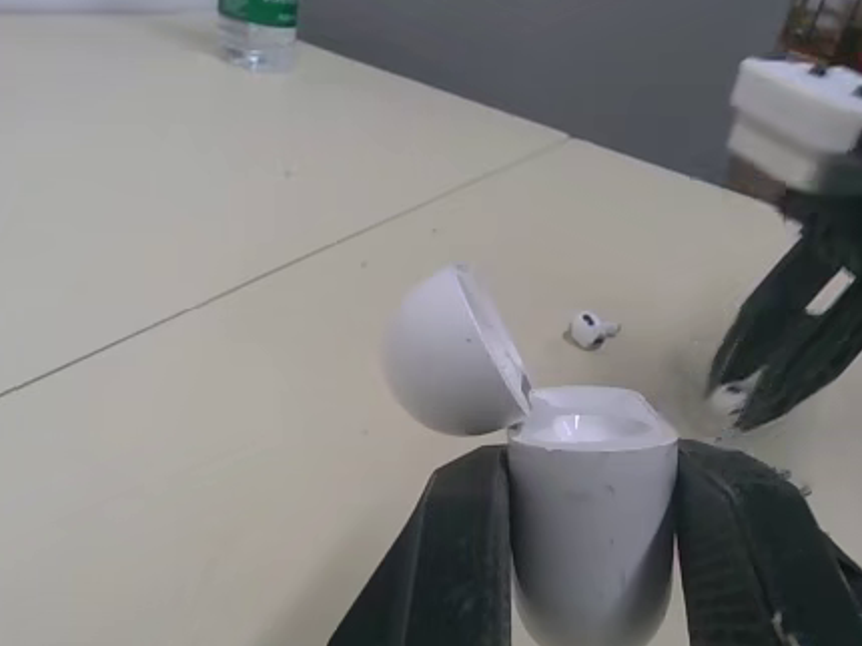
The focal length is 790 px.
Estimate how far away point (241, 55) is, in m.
0.635
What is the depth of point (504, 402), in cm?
9.2
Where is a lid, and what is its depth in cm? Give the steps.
Location: (452, 360)
Endpoints: (413, 288), (485, 432)
Size in the image = sqrt((485 - 413)^2 + (432 - 288)^2) = 161 px
Real size ≈ 1.9 cm
Depth = focal length * real size / size in the image = 790 * 1.9 / 161 = 9.3 cm
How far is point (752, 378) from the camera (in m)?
0.289
